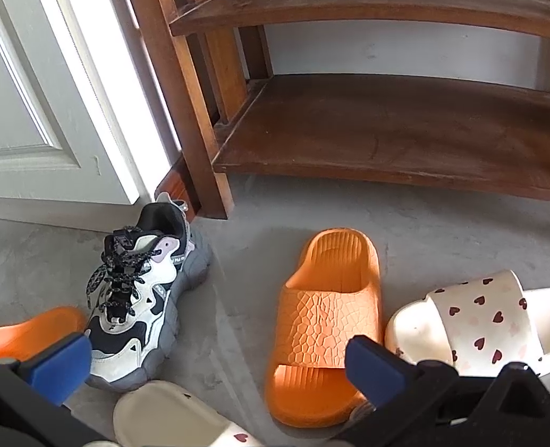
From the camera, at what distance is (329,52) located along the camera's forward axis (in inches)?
25.62

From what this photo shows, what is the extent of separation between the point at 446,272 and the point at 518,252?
0.111 meters

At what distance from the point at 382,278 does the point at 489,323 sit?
0.157 m

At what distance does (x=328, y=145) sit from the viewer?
0.491 metres

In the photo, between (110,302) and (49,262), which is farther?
(49,262)

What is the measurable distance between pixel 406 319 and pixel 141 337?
0.259 metres

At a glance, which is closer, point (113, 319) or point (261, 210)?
point (113, 319)

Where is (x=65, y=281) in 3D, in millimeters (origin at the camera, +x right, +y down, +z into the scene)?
(-300, 83, 511)

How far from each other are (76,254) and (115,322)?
25.2 centimetres

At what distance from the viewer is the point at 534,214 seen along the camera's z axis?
1.568ft

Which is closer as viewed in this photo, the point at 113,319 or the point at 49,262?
the point at 113,319

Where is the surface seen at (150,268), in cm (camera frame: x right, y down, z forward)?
(-12.5, 4.5, 38.6)

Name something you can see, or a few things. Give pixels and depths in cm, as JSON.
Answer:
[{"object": "dark brown wooden rack", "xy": [429, 134], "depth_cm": 48.0}]

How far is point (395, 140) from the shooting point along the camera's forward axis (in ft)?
1.569

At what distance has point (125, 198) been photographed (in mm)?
478

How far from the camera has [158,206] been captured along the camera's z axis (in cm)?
44.8

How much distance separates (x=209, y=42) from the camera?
1.610 ft

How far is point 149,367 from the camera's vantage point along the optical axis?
13.86 inches
